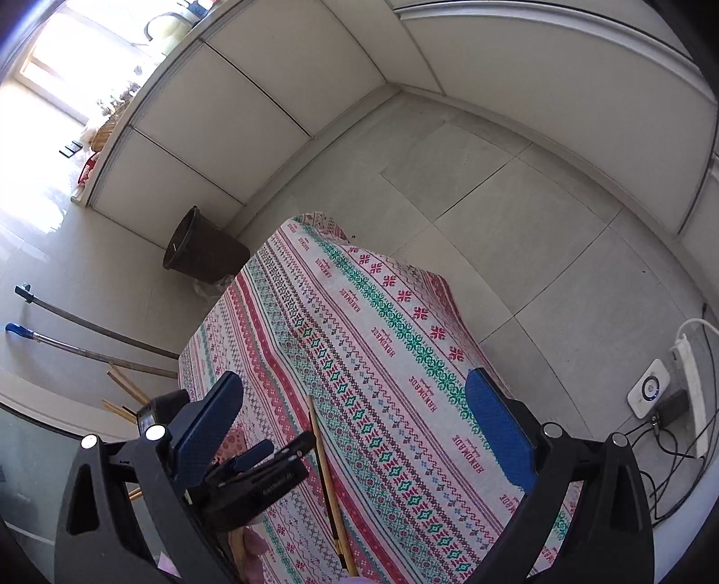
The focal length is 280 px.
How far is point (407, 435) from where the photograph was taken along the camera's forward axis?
0.233 m

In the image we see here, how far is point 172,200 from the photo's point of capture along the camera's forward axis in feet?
3.002

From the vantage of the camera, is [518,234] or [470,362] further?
[518,234]

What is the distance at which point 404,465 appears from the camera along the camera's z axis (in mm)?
223

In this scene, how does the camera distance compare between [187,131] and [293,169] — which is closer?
[187,131]

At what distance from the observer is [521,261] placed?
0.474 metres

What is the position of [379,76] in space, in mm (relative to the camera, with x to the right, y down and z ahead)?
(100, -890, 857)

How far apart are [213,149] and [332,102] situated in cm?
49.5

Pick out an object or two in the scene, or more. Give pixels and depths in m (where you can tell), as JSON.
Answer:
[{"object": "dark bucket", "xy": [202, 249], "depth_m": 0.875}, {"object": "power strip", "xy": [690, 391]}, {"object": "basket", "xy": [232, 443], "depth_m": 0.328}, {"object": "chopsticks", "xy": [328, 476], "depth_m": 0.255}]

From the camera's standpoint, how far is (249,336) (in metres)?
0.413

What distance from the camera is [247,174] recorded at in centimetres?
99.5

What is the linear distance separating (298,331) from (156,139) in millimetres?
981

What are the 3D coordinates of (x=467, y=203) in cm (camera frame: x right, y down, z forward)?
(26.6, -22.0, 59.3)

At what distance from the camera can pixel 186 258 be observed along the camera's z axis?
2.783ft

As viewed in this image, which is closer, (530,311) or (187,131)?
(530,311)

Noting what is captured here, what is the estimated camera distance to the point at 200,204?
0.992 metres

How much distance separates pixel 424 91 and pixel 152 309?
1.265 meters

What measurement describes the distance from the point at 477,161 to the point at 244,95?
820 mm
